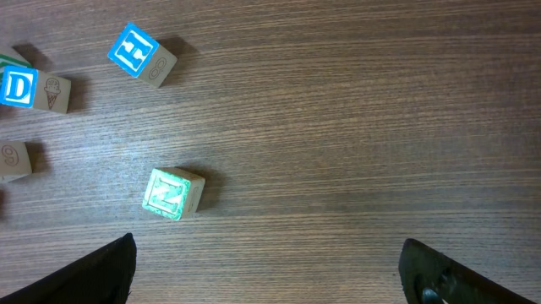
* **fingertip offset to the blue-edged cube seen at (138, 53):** Left 92 mm, up 54 mm and forward 131 mm.
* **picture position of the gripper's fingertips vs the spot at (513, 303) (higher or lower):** Higher.
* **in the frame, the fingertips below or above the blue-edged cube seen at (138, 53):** Below.
